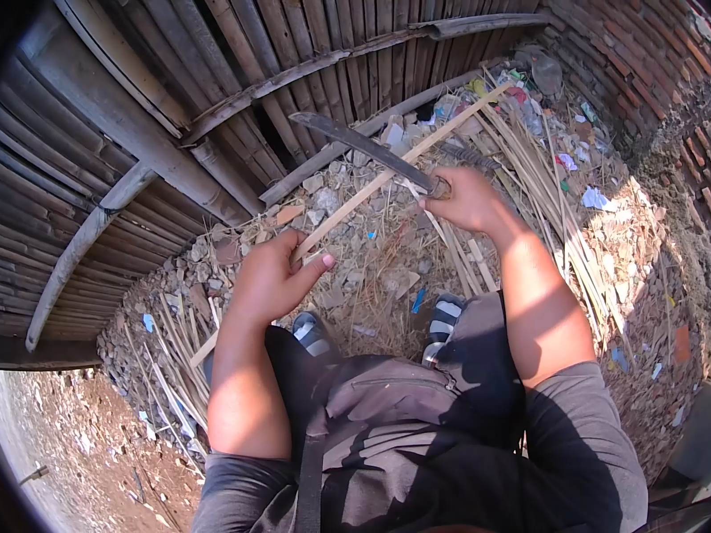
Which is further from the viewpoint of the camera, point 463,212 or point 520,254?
point 463,212

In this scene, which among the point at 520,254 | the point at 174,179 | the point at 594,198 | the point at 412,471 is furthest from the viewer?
the point at 594,198

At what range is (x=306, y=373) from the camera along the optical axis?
40.1cm

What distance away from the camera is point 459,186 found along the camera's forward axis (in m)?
0.34

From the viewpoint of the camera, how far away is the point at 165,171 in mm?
424

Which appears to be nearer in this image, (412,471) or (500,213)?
(412,471)

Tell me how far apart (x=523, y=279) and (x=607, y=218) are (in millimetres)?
849

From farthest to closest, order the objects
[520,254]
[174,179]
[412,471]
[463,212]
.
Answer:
1. [174,179]
2. [463,212]
3. [520,254]
4. [412,471]

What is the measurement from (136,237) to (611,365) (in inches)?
66.16

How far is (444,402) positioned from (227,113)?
650 millimetres

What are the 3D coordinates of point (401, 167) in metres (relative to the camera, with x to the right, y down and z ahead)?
(0.060, -0.131, 0.343)

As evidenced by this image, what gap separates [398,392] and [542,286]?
0.761 feet

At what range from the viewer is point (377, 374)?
351mm

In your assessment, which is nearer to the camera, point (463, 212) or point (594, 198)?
point (463, 212)

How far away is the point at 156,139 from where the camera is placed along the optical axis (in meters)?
0.37

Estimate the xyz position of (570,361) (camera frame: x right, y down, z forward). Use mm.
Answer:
(254, 116, 238)

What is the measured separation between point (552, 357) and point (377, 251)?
54.6 centimetres

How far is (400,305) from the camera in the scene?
0.75 metres

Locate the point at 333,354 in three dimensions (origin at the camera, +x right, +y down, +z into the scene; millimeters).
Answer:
(-58, 224, 671)

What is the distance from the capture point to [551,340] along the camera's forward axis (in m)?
0.25

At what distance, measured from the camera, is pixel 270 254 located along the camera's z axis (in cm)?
30.3

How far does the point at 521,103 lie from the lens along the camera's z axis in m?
0.79

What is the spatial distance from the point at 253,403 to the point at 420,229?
2.078 ft
